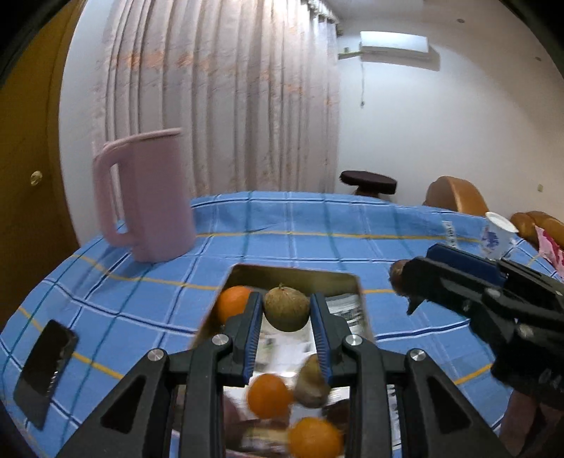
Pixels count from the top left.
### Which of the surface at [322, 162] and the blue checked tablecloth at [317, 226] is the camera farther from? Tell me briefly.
The farther one is the surface at [322, 162].

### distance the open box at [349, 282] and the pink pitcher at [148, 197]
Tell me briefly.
Close to 30.9 cm.

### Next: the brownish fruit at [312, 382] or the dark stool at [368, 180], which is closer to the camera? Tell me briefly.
The brownish fruit is the nearer one.

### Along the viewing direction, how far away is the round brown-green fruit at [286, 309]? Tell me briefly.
I'd estimate 11.3 cm.

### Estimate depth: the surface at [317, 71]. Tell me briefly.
Close to 165.5 cm.

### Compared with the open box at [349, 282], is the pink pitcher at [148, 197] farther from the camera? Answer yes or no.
Yes

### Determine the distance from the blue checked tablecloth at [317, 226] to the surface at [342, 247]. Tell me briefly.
Estimated: 7.0 cm.

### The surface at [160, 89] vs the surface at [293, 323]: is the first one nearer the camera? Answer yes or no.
No

